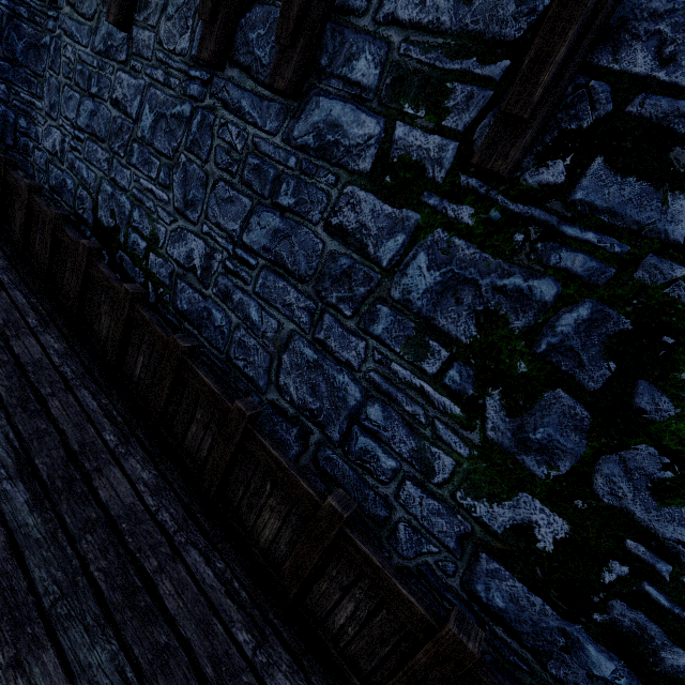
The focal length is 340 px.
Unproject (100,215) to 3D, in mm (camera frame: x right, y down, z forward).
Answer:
(-3047, -1594, 4305)

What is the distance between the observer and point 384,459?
2.41 metres

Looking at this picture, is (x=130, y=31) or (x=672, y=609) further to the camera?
(x=130, y=31)

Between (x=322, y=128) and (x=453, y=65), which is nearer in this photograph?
(x=453, y=65)

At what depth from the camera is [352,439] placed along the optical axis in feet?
8.34

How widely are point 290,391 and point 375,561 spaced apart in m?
1.35

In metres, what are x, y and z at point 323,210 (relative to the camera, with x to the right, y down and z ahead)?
(-0.14, -0.98, 2.53)

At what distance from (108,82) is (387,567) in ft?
18.5

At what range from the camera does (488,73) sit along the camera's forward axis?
6.19ft

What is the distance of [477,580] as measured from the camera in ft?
6.98

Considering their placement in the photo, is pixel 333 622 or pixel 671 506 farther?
pixel 333 622

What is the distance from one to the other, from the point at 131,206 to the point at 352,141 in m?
2.93

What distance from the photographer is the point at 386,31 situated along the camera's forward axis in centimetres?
217

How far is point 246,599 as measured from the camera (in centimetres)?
251

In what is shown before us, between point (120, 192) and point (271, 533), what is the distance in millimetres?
4065

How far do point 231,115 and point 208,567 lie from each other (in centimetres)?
368

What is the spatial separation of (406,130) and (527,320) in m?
1.39

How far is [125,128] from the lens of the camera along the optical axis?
3848mm

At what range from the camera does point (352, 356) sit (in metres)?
2.49

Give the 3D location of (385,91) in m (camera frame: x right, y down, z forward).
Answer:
(0.28, -1.62, 2.21)

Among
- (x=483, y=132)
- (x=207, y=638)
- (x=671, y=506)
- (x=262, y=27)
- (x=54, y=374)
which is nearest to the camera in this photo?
(x=671, y=506)

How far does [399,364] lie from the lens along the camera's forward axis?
90.4 inches

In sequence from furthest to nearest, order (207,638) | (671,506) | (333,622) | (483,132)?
(333,622), (207,638), (483,132), (671,506)
